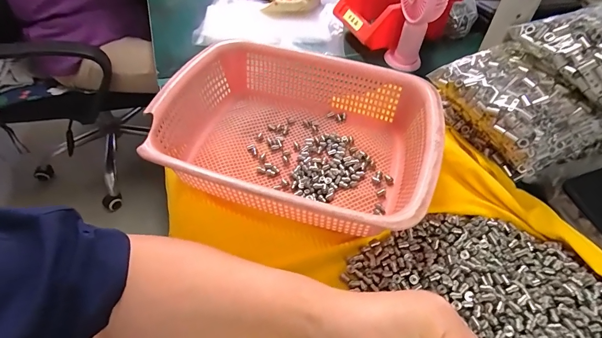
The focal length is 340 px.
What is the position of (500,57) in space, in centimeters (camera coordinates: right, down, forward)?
(23.5, -13.2, 39.6)

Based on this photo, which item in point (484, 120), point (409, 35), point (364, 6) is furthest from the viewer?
point (364, 6)

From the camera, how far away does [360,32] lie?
573mm

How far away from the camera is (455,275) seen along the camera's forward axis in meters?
0.312

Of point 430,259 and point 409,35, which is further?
point 409,35

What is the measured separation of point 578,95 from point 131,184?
1400 millimetres

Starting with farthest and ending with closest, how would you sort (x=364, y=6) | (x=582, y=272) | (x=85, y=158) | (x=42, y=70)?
(x=85, y=158) > (x=42, y=70) > (x=364, y=6) > (x=582, y=272)

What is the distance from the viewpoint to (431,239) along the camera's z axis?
0.343m

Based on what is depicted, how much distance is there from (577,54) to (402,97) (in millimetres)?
174

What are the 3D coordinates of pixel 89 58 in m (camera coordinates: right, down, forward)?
(-0.530, -0.278, 0.844)

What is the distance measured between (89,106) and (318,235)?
91.1 centimetres

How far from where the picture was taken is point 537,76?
371 mm

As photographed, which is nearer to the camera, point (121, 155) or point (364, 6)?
point (364, 6)

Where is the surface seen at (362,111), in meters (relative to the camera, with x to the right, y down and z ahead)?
(0.082, -0.076, 0.448)

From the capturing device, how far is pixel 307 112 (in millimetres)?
463

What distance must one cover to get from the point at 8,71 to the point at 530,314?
134.6 centimetres

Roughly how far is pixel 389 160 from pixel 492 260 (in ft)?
0.494

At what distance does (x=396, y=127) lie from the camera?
43.4cm

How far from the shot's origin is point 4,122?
0.983 metres

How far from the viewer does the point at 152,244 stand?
272mm

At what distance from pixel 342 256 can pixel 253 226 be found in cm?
10.1

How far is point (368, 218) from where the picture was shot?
277 mm

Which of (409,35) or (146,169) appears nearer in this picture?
(409,35)
